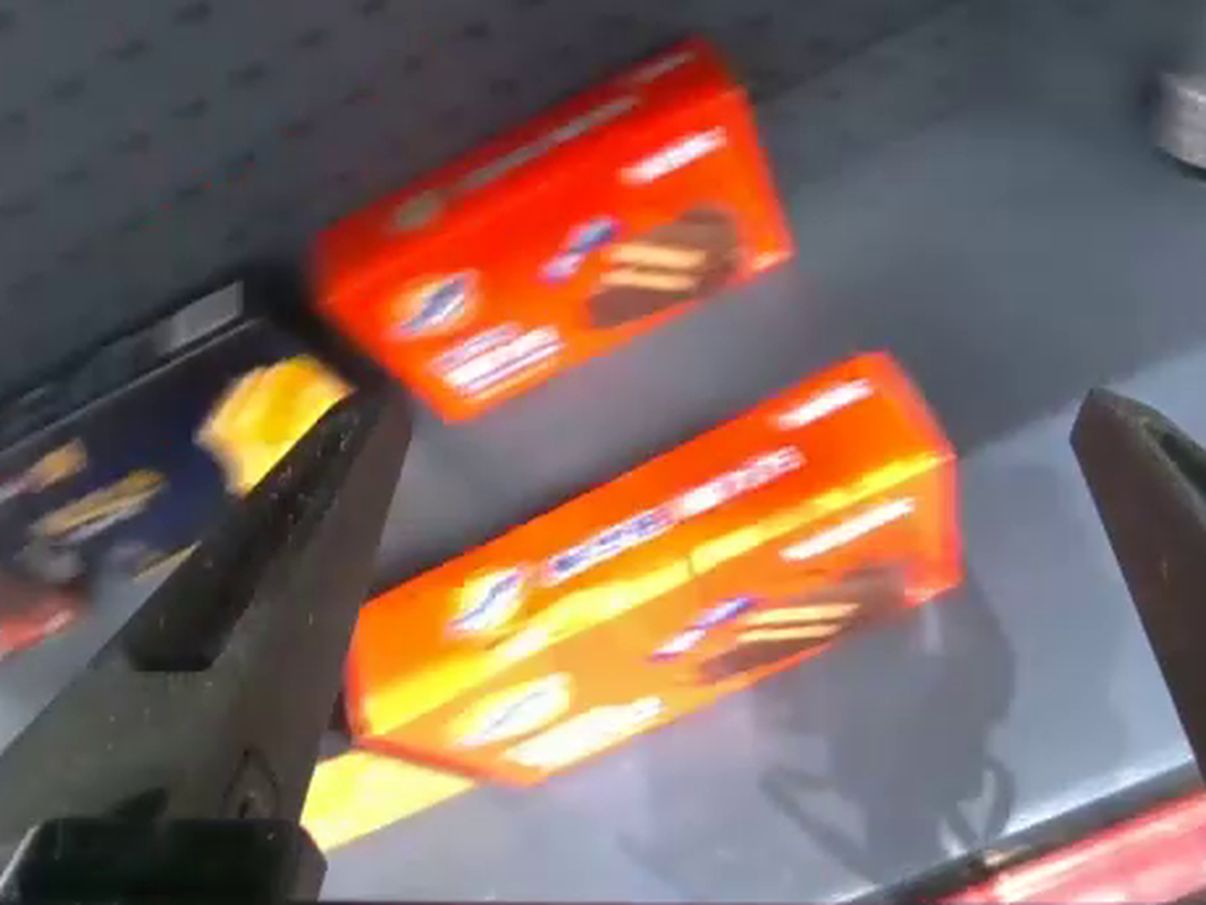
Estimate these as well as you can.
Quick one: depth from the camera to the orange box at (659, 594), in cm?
The orange box at (659, 594) sits about 23.3 cm away.
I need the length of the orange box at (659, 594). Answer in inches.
Around 7.0 in, longest side.
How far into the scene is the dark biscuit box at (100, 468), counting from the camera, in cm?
Somewhere near 36.4 cm.
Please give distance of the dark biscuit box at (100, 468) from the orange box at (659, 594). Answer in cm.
It's about 27.7 cm.
